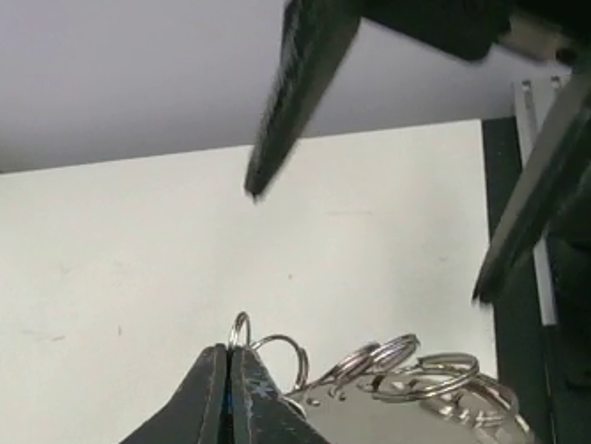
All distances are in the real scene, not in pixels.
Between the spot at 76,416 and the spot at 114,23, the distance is 45 centimeters.
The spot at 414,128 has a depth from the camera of 79 centimeters.
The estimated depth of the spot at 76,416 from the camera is 59 centimeters.
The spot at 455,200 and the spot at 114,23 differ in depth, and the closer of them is the spot at 455,200.
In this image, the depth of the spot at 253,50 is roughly 81 centimeters.
